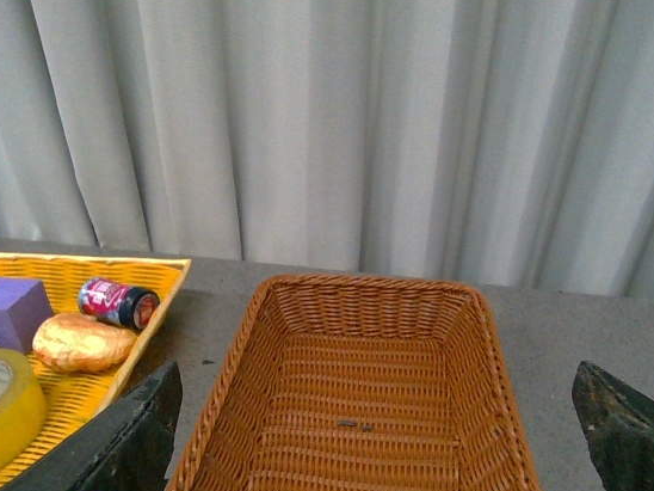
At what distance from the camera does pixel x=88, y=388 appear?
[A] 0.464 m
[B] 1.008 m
[A] 0.464 m
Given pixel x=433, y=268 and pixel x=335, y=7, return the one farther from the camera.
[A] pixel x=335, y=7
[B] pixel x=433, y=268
[B] pixel x=433, y=268
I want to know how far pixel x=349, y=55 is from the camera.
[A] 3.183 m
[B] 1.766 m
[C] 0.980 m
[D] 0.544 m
[D] 0.544 m
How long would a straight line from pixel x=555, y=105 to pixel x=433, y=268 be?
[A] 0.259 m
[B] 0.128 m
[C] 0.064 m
[A] 0.259 m
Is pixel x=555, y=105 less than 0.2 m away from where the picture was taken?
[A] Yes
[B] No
[B] No
